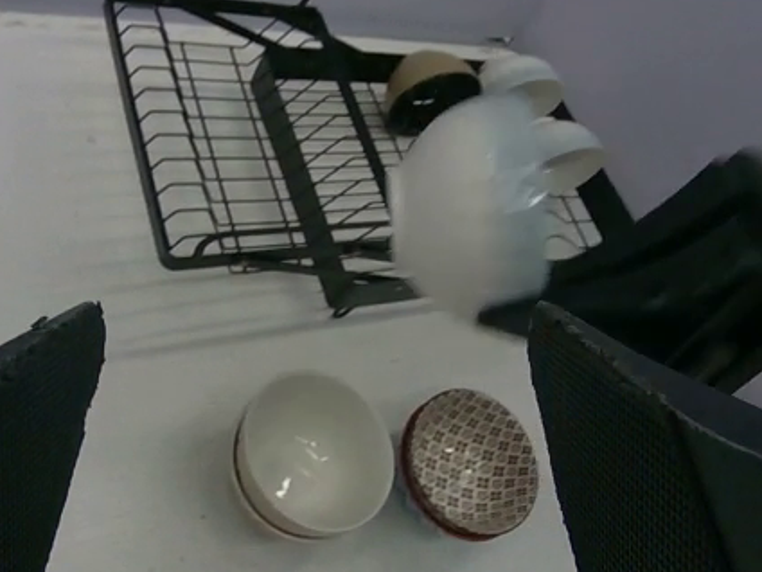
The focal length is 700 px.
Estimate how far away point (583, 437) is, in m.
0.11
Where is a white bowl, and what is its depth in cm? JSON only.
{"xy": [311, 448], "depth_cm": 55.3}
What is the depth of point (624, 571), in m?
0.10
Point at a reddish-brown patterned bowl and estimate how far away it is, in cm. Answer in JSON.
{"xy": [468, 464], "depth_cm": 60.5}
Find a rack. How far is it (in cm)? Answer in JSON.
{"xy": [265, 146], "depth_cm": 72.4}
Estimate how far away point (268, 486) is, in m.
0.53
